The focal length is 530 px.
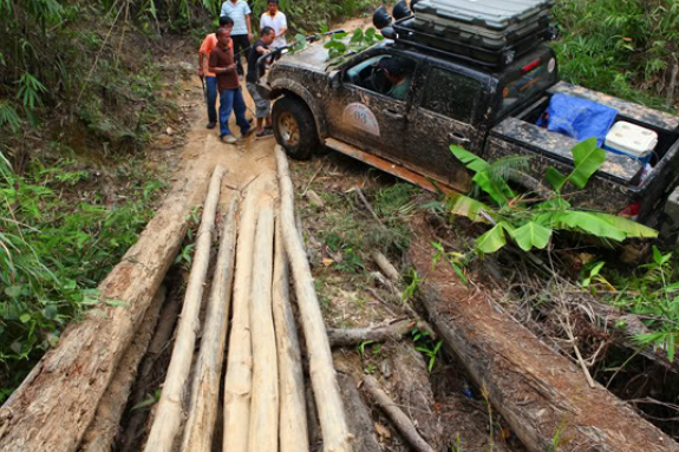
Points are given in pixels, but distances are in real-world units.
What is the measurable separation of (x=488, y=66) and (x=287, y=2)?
7826 mm

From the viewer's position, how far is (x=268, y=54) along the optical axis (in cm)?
735

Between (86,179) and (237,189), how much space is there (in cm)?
175

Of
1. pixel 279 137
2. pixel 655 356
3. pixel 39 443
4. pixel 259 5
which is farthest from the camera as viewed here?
pixel 259 5

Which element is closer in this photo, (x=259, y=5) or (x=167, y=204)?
(x=167, y=204)

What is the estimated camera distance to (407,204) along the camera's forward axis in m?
5.75

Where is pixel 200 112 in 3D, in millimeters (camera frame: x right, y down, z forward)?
(-2233, -1829, 8529)

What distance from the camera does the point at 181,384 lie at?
359 cm

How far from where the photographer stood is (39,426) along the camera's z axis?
10.3ft

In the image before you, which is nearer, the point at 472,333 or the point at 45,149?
the point at 472,333

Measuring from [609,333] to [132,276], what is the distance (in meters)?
3.77

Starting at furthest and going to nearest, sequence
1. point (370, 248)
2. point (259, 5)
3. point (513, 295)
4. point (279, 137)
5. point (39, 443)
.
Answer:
point (259, 5)
point (279, 137)
point (370, 248)
point (513, 295)
point (39, 443)

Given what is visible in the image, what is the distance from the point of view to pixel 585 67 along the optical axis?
7.26m

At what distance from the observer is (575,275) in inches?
189

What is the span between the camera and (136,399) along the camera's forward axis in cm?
401

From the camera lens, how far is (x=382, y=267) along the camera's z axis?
17.1ft

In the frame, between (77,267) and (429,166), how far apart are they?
11.7 ft

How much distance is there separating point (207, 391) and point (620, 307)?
3.18 metres

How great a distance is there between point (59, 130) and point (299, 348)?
14.8 feet

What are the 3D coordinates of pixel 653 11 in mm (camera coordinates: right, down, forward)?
(4574, -3128, 7382)

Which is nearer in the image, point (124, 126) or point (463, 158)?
point (463, 158)

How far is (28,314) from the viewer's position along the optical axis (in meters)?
3.69

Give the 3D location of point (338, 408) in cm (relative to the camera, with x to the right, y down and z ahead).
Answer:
(0, 115, 339)
